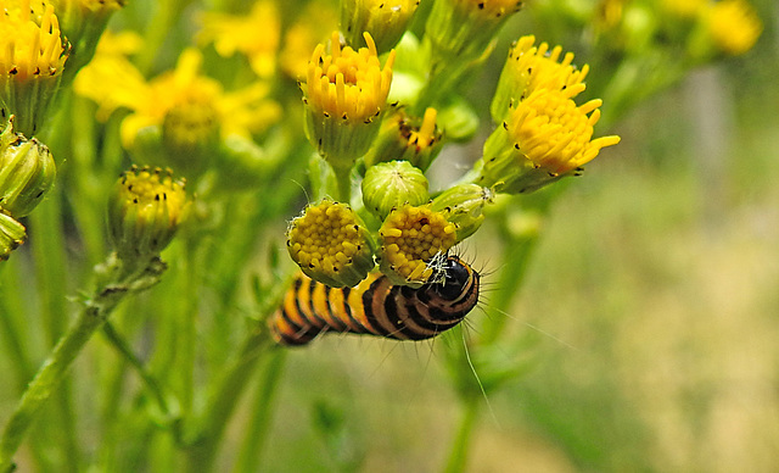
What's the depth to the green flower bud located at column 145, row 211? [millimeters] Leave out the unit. 91
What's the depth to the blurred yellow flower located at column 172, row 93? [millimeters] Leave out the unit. 122
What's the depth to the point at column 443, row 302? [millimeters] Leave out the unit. 81
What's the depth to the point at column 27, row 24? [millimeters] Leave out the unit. 85
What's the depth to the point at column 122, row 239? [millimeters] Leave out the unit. 92
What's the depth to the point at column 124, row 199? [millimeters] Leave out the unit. 93
